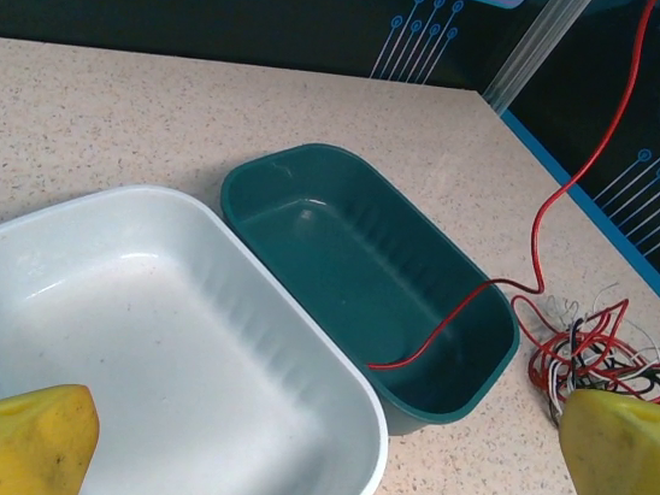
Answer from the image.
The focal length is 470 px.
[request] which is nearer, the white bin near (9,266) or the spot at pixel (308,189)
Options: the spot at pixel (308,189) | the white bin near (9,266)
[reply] the white bin near (9,266)
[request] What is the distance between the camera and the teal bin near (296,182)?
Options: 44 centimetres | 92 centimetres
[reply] 44 centimetres
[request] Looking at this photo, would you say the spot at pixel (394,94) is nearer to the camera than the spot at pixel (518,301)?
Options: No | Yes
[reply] No
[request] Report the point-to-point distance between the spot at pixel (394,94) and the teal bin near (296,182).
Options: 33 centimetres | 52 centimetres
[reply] 33 centimetres
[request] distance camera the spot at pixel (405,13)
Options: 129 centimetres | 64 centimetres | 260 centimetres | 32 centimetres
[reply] 64 centimetres
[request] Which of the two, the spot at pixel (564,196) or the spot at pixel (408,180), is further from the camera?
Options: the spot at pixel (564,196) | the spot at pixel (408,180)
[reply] the spot at pixel (564,196)
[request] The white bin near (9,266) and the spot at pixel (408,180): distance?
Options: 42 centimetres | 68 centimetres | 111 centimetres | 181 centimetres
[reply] 42 centimetres
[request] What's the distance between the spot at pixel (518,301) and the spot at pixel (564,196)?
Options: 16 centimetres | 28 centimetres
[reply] 28 centimetres
